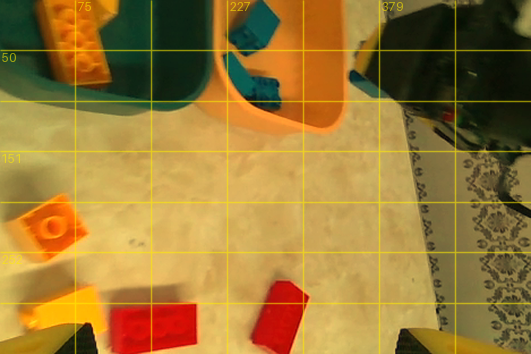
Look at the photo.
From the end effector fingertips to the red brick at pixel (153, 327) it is 24.9 centimeters.
